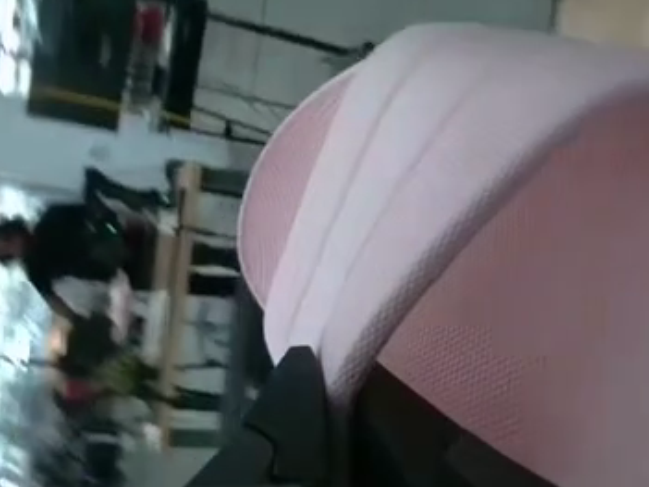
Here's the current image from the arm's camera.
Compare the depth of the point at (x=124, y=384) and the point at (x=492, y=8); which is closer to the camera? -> point at (x=492, y=8)
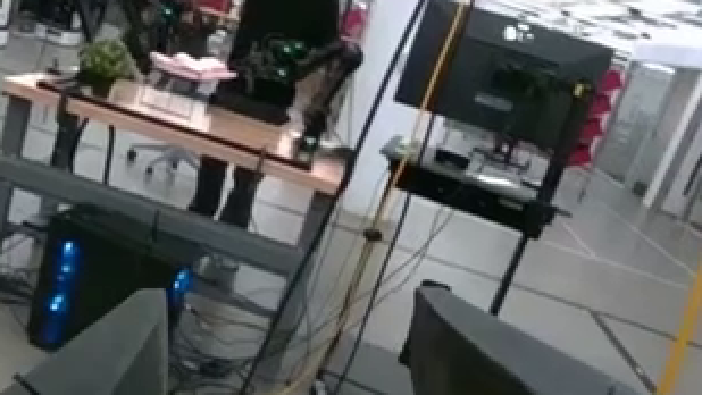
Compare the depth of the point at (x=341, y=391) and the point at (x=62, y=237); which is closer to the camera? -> point at (x=62, y=237)
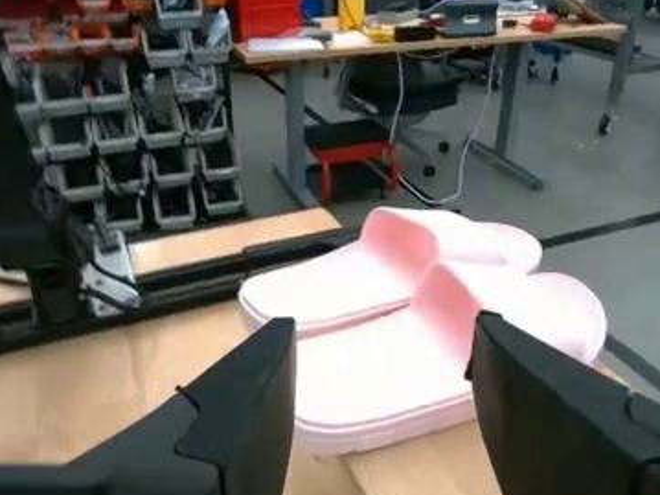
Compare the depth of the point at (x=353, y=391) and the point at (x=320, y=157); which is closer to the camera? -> point at (x=353, y=391)
